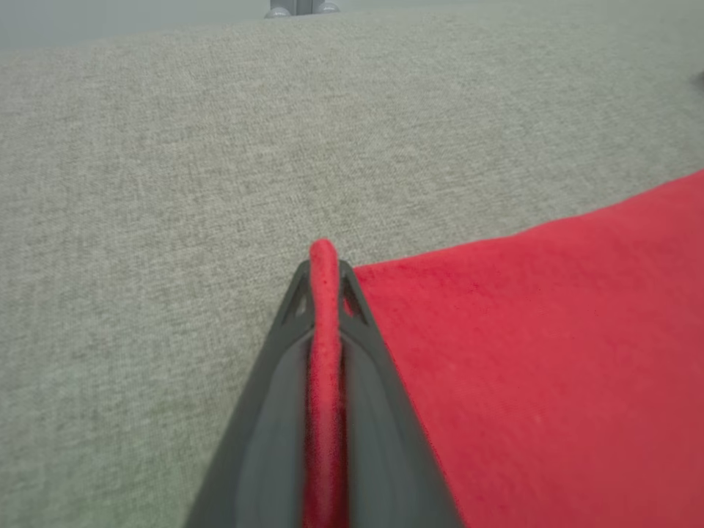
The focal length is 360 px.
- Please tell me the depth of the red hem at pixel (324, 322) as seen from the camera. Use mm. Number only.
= 78
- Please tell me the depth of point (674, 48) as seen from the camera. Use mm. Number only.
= 222
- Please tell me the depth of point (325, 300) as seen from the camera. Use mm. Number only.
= 82
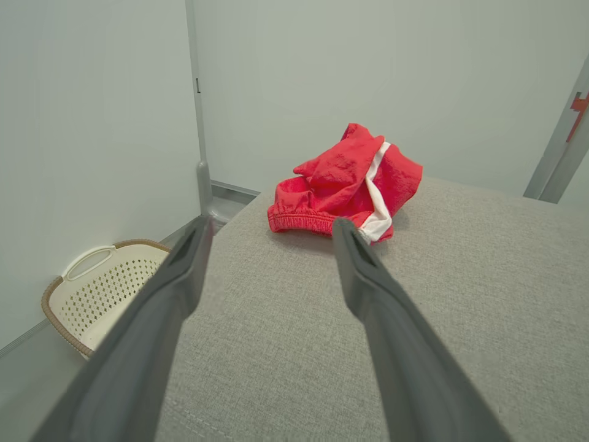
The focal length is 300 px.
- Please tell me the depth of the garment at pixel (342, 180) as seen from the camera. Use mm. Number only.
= 336
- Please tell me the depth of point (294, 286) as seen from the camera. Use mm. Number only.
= 292
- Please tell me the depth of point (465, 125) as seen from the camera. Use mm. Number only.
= 732
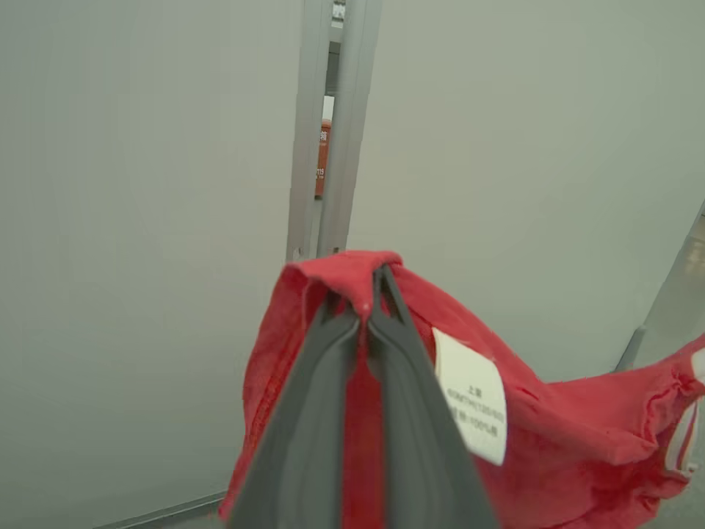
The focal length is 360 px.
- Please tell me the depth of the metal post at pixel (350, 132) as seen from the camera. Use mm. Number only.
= 410
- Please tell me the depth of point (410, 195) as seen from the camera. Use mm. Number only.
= 470
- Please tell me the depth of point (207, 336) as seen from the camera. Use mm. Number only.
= 436
